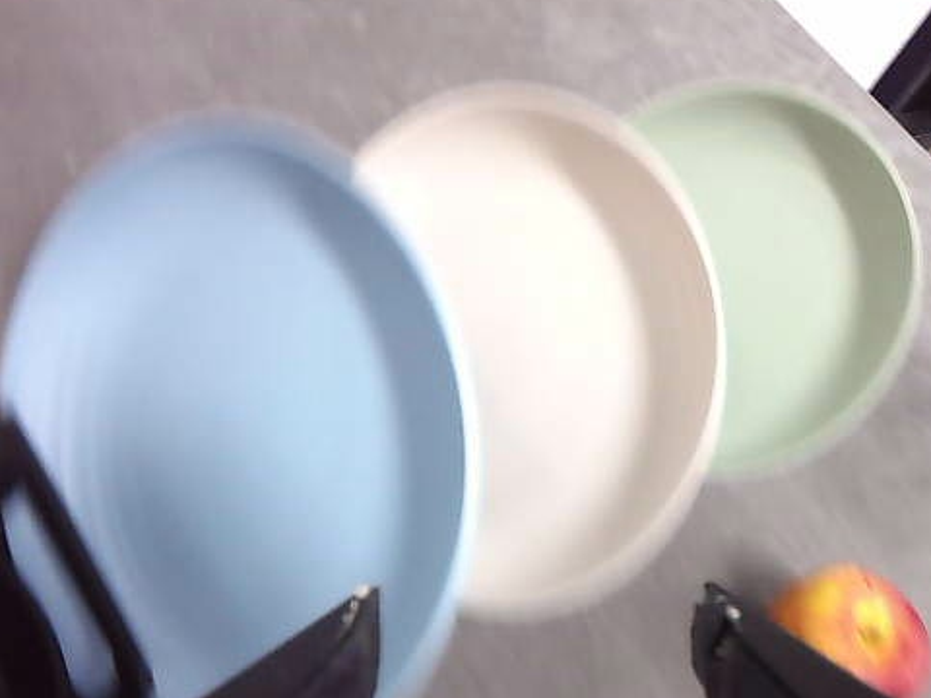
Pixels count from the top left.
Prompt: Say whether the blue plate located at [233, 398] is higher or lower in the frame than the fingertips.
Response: Higher.

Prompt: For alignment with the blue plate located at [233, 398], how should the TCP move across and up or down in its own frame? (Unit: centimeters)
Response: Left 10.7 cm; down 2.4 cm.

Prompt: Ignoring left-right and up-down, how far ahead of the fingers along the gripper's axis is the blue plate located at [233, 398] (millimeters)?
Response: 180 mm.

